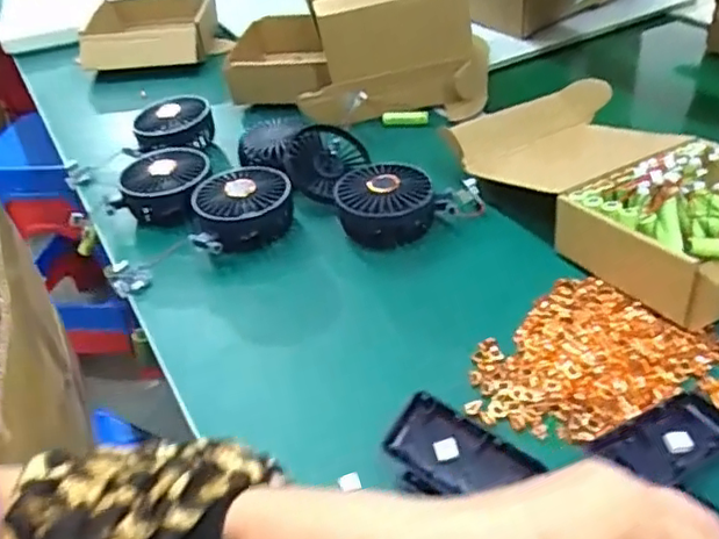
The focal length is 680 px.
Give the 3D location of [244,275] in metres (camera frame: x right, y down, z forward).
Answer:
(-0.099, 0.005, 0.589)

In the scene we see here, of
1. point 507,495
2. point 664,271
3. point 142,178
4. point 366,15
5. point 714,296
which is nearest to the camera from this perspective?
point 507,495

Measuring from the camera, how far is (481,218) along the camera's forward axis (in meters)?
0.603

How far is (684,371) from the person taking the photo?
446 millimetres

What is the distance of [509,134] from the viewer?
0.681 meters

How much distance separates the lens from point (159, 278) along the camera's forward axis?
0.594m

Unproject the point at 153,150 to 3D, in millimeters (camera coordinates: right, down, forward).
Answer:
(-213, -124, 708)

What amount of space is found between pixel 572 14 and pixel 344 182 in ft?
1.743

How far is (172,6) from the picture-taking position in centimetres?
110.1

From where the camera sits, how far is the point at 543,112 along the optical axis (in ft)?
2.238

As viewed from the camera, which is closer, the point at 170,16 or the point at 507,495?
the point at 507,495

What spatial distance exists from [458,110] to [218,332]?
408mm

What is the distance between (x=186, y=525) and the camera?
0.868 feet

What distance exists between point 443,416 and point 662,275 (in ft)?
0.877

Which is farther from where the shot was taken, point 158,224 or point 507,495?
point 158,224

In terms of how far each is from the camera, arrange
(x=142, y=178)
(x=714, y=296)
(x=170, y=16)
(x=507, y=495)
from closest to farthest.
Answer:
(x=507, y=495)
(x=714, y=296)
(x=142, y=178)
(x=170, y=16)

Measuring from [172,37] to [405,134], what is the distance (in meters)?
0.424

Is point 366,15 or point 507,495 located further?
point 366,15

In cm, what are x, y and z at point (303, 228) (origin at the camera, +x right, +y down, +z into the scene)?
(-5.2, -3.8, 63.2)

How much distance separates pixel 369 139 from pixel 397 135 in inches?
1.28

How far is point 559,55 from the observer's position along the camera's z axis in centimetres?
90.2

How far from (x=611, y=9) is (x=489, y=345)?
0.691m

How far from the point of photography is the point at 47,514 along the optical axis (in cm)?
28.1
